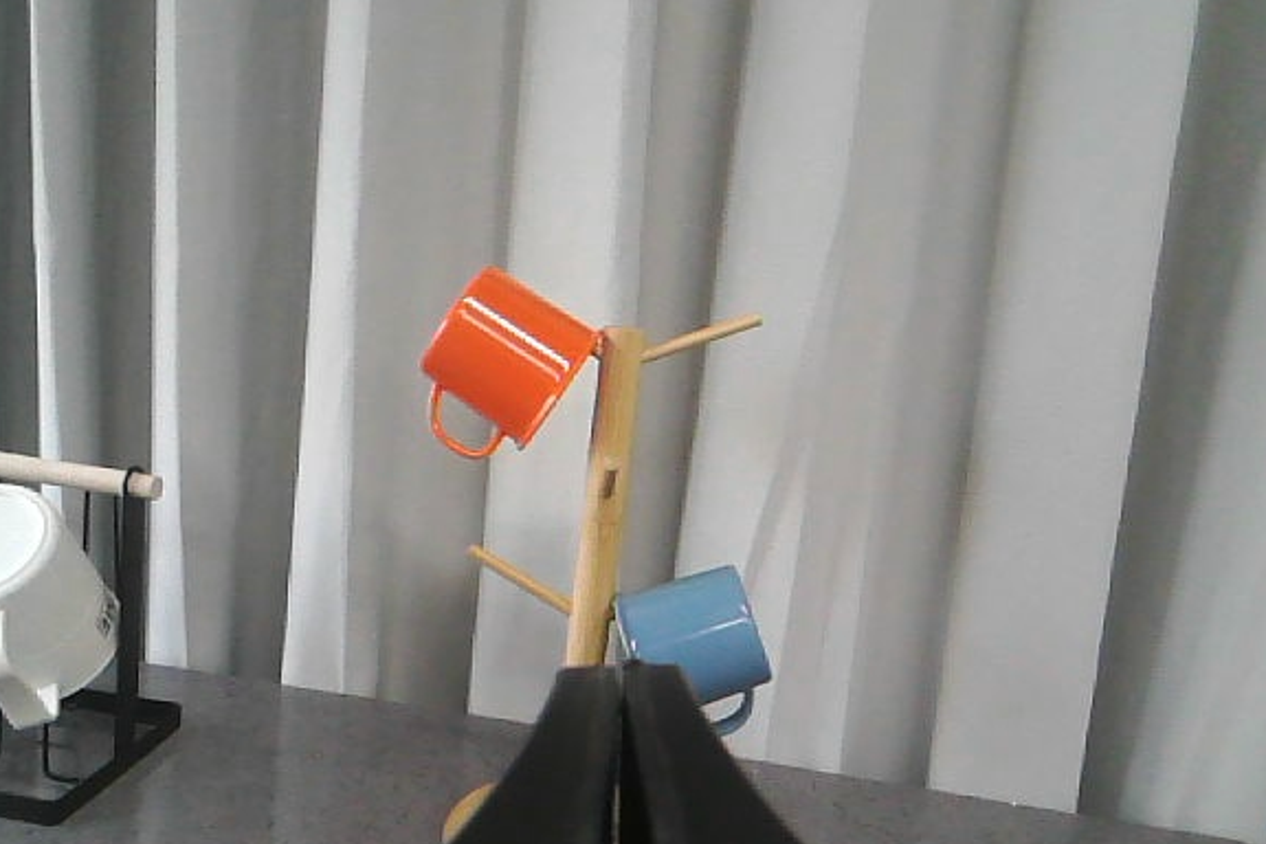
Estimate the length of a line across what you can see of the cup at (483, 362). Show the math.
Physical span ≈ 6.8 cm
Opposite edges: (437, 331), (552, 408)
Span in the image = √((552 − 437)² + (408 − 331)²) = 138 px
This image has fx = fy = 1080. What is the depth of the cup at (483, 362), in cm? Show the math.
Distance = focal length × physical span / span in the image = 1080 × 6.8 / 138 = 53.2 cm
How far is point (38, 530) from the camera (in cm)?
54.4
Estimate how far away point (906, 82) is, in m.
0.629
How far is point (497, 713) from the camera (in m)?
0.764
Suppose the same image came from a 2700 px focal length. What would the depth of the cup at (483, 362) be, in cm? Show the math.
Distance = focal length × physical span / span in the image = 2700 × 6.8 / 138 = 133.0 cm
